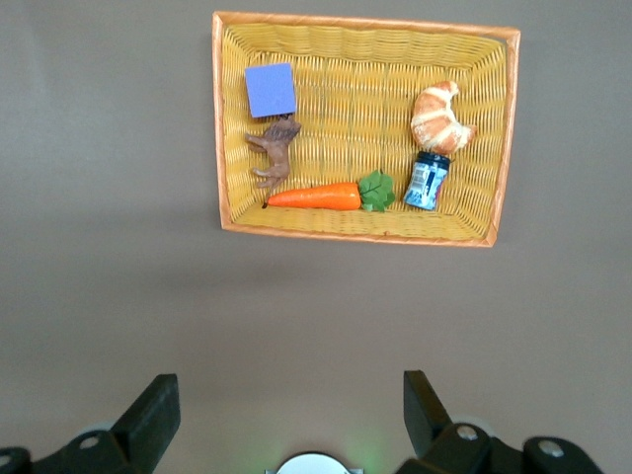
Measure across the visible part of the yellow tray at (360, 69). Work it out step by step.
Actual size ~ 39.4 cm
Edge pixels: (216, 121), (510, 137)
Size in pixels = sqrt((510 - 216)**2 + (137 - 121)**2) = 294 px
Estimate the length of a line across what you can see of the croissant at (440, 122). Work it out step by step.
Actual size ~ 9.4 cm
Edge pixels: (425, 89), (454, 151)
Size in pixels = sqrt((454 - 425)**2 + (151 - 89)**2) = 68 px
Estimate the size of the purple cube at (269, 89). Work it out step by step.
Actual size ~ 6.1 cm
Edge pixels: (267, 65), (273, 114)
Size in pixels = sqrt((273 - 267)**2 + (114 - 65)**2) = 49 px
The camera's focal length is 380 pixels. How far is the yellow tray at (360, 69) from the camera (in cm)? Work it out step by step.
Distance = focal length * actual size / size in pixels = 380 * 39.4 / 294 = 50.9 cm
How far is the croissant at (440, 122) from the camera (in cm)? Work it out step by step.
Distance = focal length * actual size / size in pixels = 380 * 9.4 / 68 = 52.5 cm
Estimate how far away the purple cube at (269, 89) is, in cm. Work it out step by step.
Distance = focal length * actual size / size in pixels = 380 * 6.1 / 49 = 47.3 cm
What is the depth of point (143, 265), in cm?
61.4
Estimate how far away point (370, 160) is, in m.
0.58
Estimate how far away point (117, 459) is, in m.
0.09
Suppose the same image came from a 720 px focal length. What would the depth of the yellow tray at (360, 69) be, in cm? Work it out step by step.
Distance = focal length * actual size / size in pixels = 720 * 39.4 / 294 = 96.5 cm
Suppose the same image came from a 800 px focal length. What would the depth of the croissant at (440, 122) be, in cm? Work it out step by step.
Distance = focal length * actual size / size in pixels = 800 * 9.4 / 68 = 110.6 cm
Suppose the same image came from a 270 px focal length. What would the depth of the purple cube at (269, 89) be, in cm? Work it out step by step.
Distance = focal length * actual size / size in pixels = 270 * 6.1 / 49 = 33.6 cm
